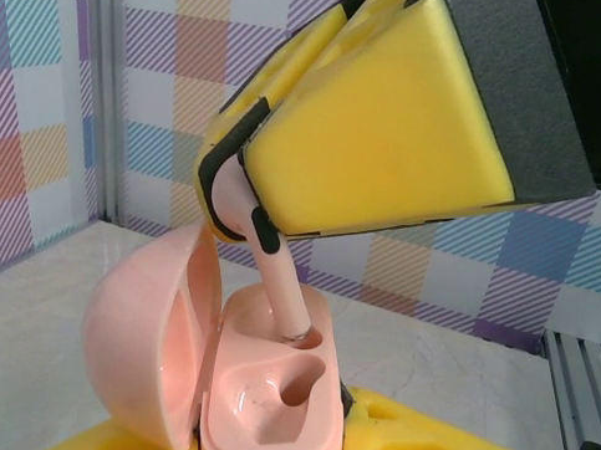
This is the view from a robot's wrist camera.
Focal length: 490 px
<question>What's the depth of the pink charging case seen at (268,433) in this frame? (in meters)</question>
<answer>~0.07 m</answer>
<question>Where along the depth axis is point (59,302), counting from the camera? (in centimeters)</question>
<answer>~59 cm</answer>
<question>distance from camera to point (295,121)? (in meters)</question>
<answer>~0.08 m</answer>
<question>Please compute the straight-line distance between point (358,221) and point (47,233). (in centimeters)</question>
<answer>~79 cm</answer>
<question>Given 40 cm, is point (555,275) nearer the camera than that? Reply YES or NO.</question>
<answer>NO</answer>
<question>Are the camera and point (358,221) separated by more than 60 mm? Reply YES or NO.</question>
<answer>YES</answer>
